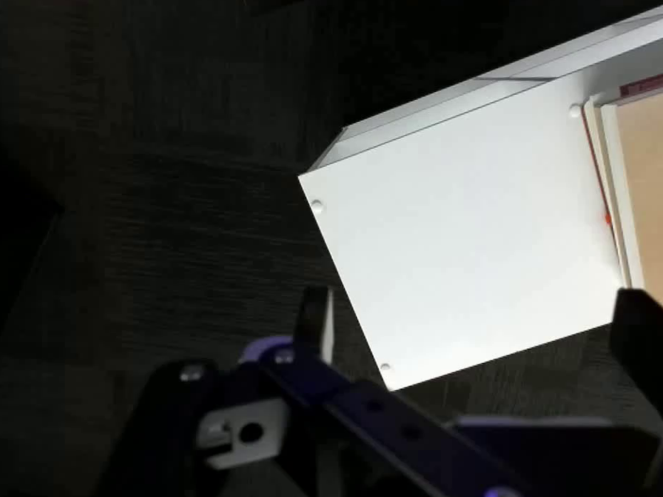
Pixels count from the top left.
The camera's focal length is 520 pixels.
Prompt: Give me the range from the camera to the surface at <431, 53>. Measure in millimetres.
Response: It's roughly 1103 millimetres from the lens.

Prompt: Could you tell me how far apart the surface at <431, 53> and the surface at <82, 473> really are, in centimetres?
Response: 150.3 centimetres

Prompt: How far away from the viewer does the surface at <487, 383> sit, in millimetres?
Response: I'd say 1330 millimetres.

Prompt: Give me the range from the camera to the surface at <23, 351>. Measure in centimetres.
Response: It's about 147.5 centimetres away.

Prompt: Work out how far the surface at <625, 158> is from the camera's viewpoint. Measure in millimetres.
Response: The camera is 453 millimetres from the surface at <625, 158>.

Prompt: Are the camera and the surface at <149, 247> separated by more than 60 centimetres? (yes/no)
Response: yes

